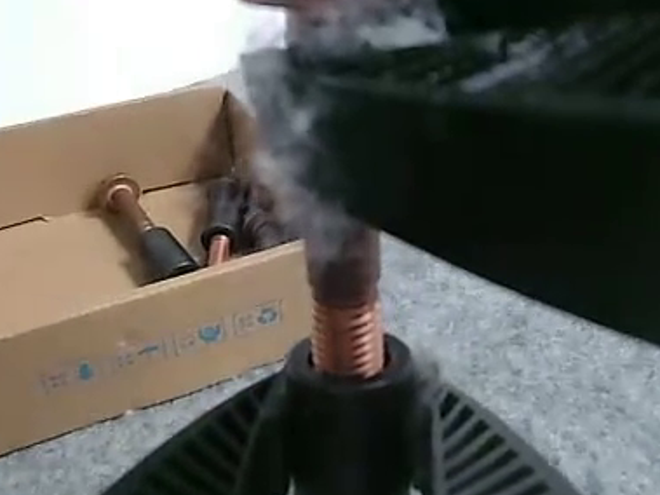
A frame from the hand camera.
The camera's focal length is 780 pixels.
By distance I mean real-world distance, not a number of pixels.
direct distance the spot at pixel (70, 89)–the spot at pixel (486, 164) = 49.7 centimeters.
the spot at pixel (490, 366) to the spot at pixel (263, 112) straight line = 23.2 centimeters.
camera range to the spot at pixel (263, 112) = 9.9 centimeters.
nearest to cam (the spot at pixel (239, 305)|the spot at pixel (399, 122)) = The spot at pixel (399, 122).
viewer distance to the spot at pixel (490, 366) = 31.0 centimeters.
